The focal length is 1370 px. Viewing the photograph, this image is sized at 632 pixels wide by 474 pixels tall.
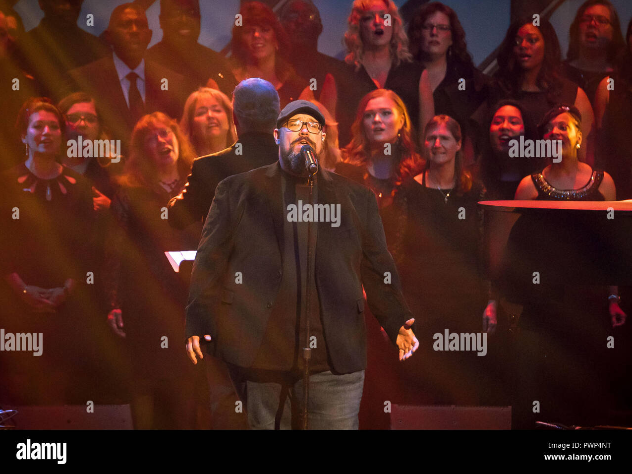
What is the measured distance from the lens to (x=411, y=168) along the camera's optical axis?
379 inches

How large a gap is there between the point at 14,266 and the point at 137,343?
102 centimetres

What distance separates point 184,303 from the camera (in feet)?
30.5

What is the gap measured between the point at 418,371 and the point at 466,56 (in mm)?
2248

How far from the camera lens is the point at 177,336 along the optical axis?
945 cm

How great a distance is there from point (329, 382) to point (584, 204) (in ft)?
10.1

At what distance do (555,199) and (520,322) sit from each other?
41.4 inches

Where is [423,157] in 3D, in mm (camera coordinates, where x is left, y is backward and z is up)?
(-759, -9642, 558)

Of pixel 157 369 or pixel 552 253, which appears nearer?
pixel 552 253

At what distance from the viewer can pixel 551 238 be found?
280 inches

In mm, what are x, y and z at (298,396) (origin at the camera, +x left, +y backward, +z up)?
(81, -6375, -744)

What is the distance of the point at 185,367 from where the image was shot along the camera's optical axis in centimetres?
949

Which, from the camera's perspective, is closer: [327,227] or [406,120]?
[327,227]

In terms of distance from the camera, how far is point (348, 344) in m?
6.40

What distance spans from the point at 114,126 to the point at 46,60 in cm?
65

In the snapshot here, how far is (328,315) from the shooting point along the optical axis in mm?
6371

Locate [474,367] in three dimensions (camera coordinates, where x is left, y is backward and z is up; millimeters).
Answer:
(-1114, -9596, -914)

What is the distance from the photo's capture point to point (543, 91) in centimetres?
967

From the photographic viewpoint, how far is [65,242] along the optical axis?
9.56 m

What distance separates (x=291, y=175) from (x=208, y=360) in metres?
1.48

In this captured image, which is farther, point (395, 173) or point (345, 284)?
point (395, 173)
